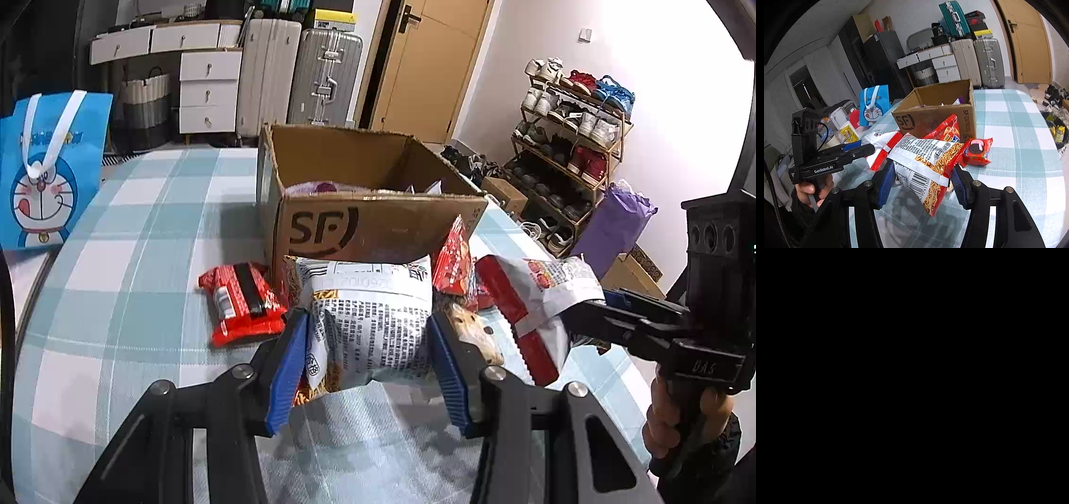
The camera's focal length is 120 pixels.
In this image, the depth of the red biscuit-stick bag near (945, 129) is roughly 0.23 m.
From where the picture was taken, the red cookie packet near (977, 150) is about 0.22 m away.
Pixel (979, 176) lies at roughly 0.21 m from the camera.
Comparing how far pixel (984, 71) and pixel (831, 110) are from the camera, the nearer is pixel (984, 71).
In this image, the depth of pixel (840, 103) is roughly 1.78 m.
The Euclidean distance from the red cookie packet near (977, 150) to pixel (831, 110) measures 2.34 m.
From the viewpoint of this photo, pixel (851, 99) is 3.17 m away.
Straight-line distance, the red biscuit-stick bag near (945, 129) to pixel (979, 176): 0.12 m.
